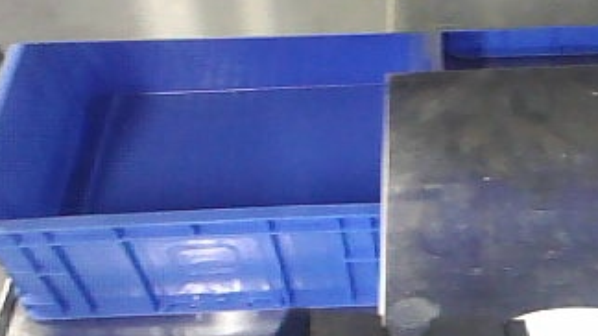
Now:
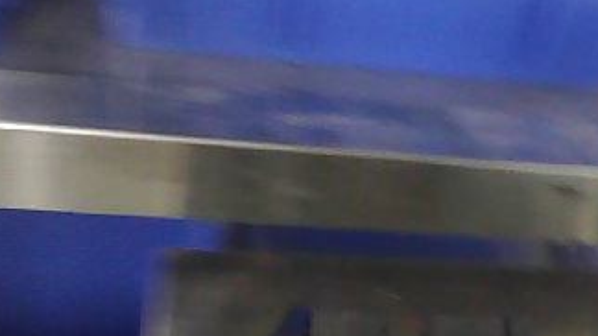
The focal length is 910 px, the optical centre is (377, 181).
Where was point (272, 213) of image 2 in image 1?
[476, 19]
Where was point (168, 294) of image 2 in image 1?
[390, 111]
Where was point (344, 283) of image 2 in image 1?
[551, 91]
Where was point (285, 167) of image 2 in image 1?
out of view
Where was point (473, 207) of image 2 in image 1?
out of view
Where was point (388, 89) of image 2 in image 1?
out of view
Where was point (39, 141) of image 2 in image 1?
out of view
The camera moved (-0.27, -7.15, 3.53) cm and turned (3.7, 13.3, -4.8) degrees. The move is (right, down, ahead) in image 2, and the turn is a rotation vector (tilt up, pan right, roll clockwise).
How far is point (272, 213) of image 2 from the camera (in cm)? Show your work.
In image 1: (476, 19)
Lens distortion: small
With the camera's turn undone = (476, 19) rotated by (-3.7, -13.3, 4.8) degrees = (275, 79)
Shift in y = 79 - 213 = -134 px
Pixels from centre = 79 - 181 = -102 px
Depth = (focal length × move down - pixels from centre × move ahead) / shift = (910 × (-7.15) - (-102) × 3.53) / (-134) = (-6506.5 - (-360.06)) / (-134) = -6146.44 / (-134) = 45.9 cm
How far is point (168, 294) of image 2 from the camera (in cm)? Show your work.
In image 1: (390, 111)
Lens distortion: small
With the camera's turn undone = (390, 111) rotated by (-3.7, -13.3, 4.8) degrees = (180, 162)
Shift in y = 162 - 294 = -132 px
Pixels from centre = 162 - 181 = -19 px
Depth = (focal length × move down - pixels from centre × move ahead) / shift = (910 × (-7.15) - (-19) × 3.53) / (-132) = (-6506.5 - (-67.07)) / (-132) = -6439.43 / (-132) = 48.8 cm
